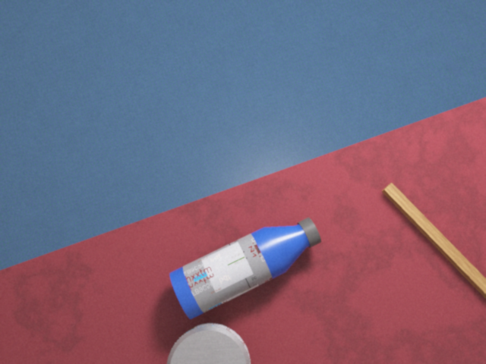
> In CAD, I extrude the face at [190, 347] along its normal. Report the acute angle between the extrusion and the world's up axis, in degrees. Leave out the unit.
0
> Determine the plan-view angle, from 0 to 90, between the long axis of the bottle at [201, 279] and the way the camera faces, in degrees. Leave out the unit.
66
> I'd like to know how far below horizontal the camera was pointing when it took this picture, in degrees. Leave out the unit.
78
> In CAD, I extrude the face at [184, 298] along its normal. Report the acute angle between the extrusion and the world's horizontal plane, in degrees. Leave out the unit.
79
